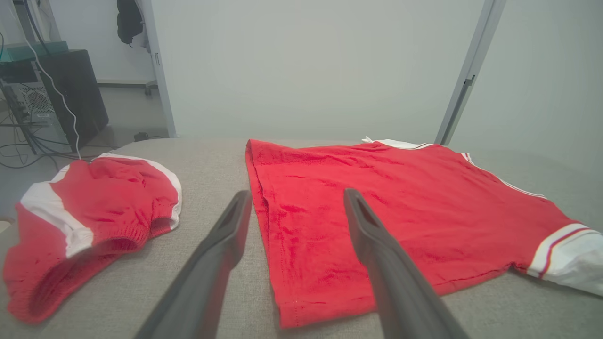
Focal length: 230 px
<question>Need the farther of the garment at x=386, y=212 and the spot at pixel x=264, y=91 from the camera.</question>
<answer>The spot at pixel x=264, y=91, it's more distant.</answer>
<question>Is the spot at pixel x=539, y=280 located more distant from the camera compared to the spot at pixel x=418, y=44?</question>
<answer>No</answer>
<question>Could you estimate how far the spot at pixel x=112, y=115 is from the camera, in centimetres? Round it.</question>
<answer>Maybe 174 centimeters.</answer>
<question>Which is nearer in depth, the spot at pixel x=423, y=61 or the spot at pixel x=520, y=217?</question>
<answer>The spot at pixel x=520, y=217.</answer>
<question>Can you tell how far the spot at pixel x=61, y=196 is from the camera, in centimetres? Round it.</question>
<answer>About 27 centimeters.</answer>
